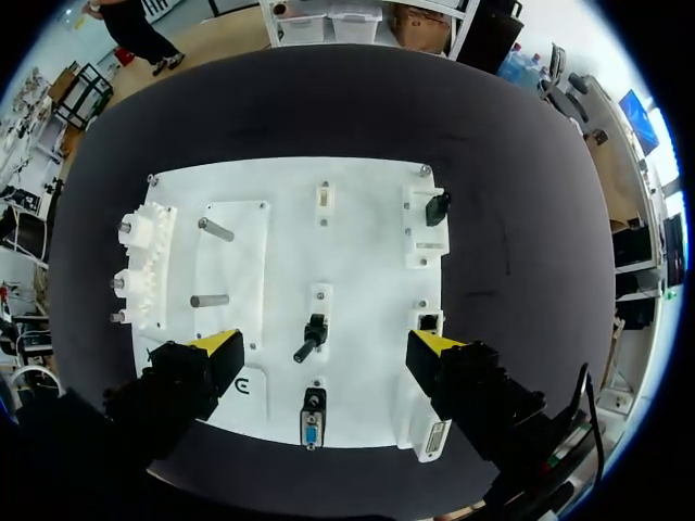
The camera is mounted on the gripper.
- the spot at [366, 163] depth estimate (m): 0.18
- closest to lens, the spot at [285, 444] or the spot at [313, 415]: spot at [313, 415]
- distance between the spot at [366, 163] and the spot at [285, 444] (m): 0.26
